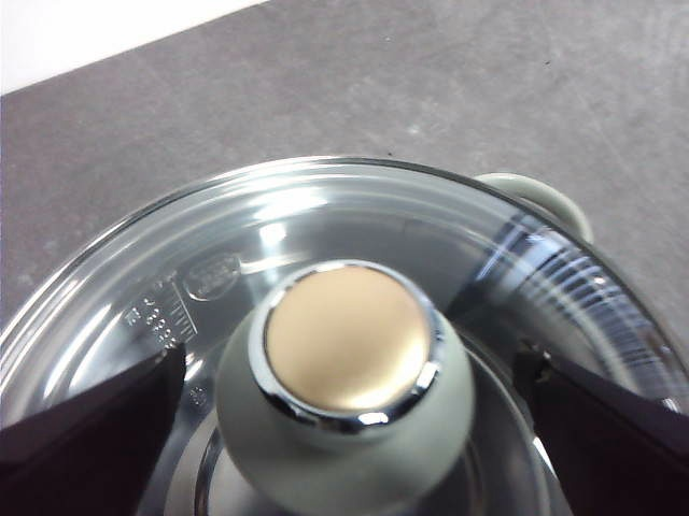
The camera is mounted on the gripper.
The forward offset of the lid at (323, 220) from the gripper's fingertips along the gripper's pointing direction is 11.0 cm.
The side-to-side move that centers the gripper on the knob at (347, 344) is 0.1 cm left.
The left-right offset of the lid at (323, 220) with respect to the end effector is 1.4 cm left.
